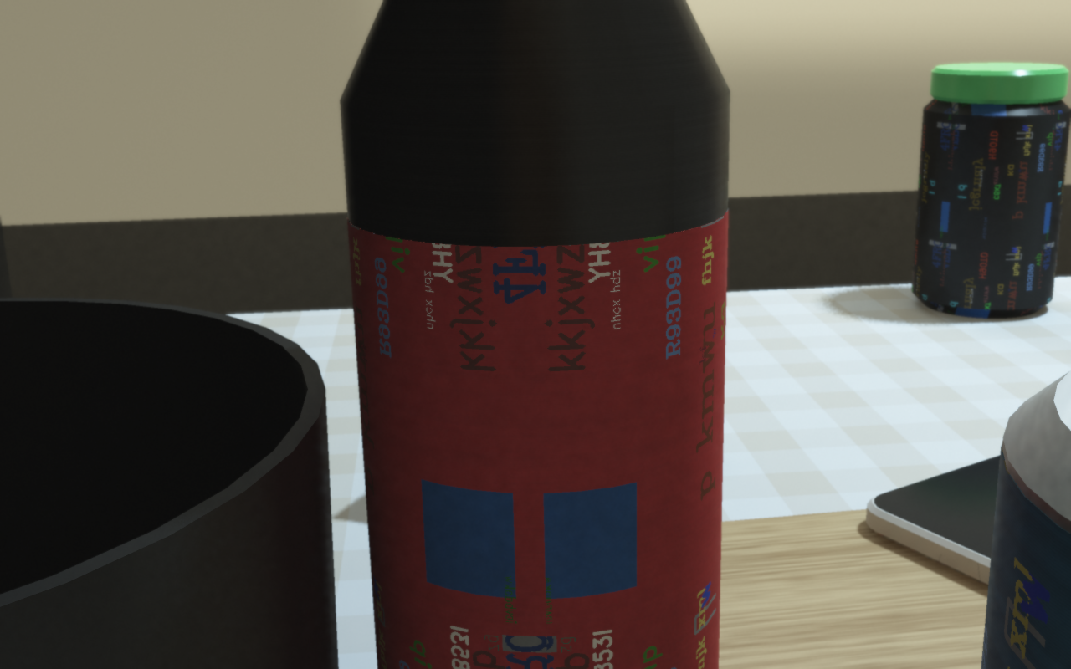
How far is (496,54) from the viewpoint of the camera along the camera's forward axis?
180 millimetres

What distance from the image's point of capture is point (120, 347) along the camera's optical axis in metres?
0.269

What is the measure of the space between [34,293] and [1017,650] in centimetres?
373.6

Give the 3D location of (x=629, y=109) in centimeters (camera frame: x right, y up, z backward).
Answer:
(1.4, 3.4, -18.0)

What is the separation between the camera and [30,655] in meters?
0.138

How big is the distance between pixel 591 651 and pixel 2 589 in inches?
6.34

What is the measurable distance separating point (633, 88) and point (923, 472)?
0.874ft

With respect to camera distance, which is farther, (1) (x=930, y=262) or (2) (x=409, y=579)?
(1) (x=930, y=262)

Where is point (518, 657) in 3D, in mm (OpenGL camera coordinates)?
(-3, -55, -203)

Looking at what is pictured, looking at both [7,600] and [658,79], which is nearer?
[7,600]

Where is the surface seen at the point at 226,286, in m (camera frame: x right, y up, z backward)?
(-0.911, 0.142, -3.544)

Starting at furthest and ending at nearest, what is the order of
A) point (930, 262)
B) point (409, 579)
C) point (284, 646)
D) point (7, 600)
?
point (930, 262)
point (409, 579)
point (284, 646)
point (7, 600)

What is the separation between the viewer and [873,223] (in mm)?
4230

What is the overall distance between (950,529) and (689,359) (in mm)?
179

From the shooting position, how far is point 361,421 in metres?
0.218

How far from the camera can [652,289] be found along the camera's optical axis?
0.624ft

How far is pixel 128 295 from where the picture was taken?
3463 mm

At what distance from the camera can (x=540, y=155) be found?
0.588 feet

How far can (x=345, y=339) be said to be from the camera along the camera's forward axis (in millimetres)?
578

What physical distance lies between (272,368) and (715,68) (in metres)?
0.103

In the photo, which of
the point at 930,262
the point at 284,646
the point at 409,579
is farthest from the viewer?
the point at 930,262

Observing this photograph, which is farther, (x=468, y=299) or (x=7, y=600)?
(x=468, y=299)

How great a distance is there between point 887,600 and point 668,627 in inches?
5.27
